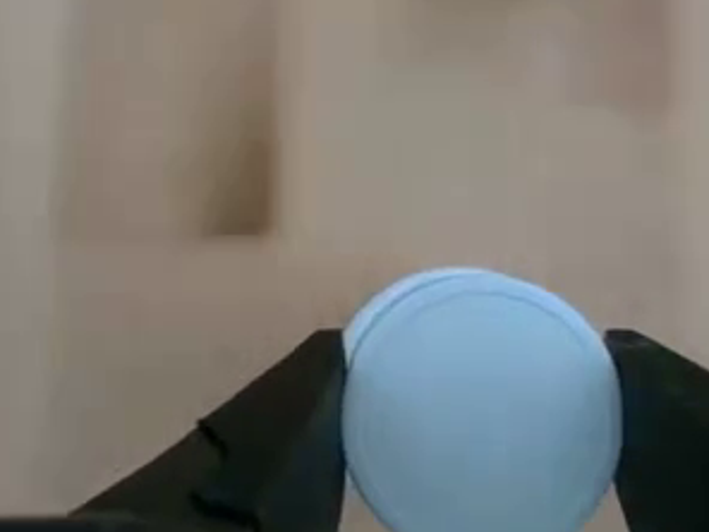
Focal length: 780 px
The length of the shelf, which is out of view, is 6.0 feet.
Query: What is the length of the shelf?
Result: The shelf is 6.0 feet long.
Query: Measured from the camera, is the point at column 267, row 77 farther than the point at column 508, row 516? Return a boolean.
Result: True
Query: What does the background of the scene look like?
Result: The background is a blurry, beige area with a darker brown patch.
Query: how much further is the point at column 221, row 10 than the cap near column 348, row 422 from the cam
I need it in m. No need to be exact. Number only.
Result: 0.09
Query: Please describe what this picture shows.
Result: A light blue round object is held between two black gripper fingers, with a blurry beige background behind it.
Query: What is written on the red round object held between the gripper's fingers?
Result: The object is light blue, with no visible writing.
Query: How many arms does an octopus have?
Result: An octopus has eight arms.
